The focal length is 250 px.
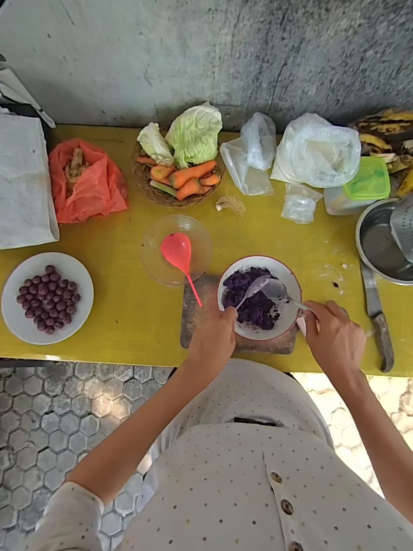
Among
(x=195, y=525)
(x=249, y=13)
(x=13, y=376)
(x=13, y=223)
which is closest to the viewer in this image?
(x=195, y=525)

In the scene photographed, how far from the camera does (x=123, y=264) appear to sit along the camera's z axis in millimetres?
591

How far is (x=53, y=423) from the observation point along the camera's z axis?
48.78 inches

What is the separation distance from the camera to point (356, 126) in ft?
1.867

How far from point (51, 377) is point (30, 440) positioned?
1.007 feet

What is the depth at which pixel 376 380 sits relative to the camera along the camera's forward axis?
125.6cm

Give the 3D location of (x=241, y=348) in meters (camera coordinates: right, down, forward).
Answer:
(0.078, 0.162, 0.546)

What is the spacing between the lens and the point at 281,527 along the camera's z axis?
18.2 cm

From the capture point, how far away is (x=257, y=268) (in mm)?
550

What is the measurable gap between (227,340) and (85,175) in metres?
0.442

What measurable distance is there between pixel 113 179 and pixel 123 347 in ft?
1.275

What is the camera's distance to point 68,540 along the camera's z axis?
0.216m

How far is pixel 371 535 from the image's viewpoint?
0.180 m

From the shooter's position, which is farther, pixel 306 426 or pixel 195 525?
pixel 306 426

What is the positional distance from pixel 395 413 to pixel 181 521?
5.037 feet

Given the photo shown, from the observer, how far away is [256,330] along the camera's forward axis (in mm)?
527

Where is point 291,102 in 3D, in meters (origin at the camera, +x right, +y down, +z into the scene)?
(0.196, -0.399, 0.565)

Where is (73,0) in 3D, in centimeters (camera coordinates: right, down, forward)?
(-21.5, -44.4, 39.6)

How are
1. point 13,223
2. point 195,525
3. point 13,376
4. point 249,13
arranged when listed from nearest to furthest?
point 195,525 < point 249,13 < point 13,223 < point 13,376

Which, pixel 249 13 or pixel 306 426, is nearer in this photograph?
pixel 306 426

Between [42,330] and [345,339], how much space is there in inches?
23.20

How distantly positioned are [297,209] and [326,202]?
0.299ft

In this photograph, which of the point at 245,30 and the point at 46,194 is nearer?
the point at 245,30
